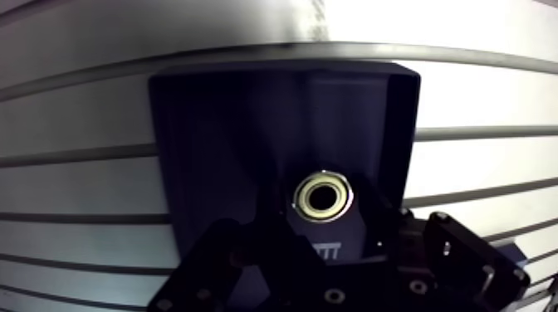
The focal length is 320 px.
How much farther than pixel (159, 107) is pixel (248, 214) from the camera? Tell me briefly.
Pixel (248, 214) sits deeper in the scene than pixel (159, 107), by 1.6 inches.

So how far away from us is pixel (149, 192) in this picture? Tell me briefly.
Relative to the camera, pixel (149, 192) sits at a depth of 7.5 inches.

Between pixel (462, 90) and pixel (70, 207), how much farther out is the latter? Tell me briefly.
Relative to pixel (462, 90), pixel (70, 207) is further back by 1.2 inches.

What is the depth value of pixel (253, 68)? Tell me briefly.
Relative to the camera, pixel (253, 68) sits at a depth of 6.0 inches.

